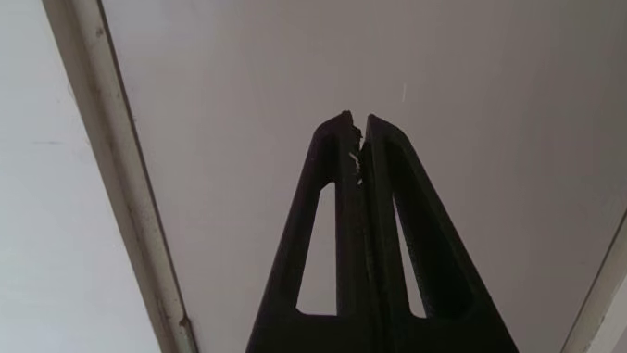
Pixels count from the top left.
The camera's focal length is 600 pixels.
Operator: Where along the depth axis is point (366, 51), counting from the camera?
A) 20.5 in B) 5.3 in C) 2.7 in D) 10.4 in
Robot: A
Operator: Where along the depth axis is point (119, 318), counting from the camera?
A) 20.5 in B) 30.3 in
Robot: B
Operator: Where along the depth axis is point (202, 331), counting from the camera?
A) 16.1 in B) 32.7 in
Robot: B
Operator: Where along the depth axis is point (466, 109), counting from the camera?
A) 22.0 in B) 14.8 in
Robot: A
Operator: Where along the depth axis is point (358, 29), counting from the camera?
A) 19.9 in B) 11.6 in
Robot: A
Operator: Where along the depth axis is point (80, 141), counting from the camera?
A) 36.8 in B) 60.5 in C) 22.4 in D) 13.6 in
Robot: C
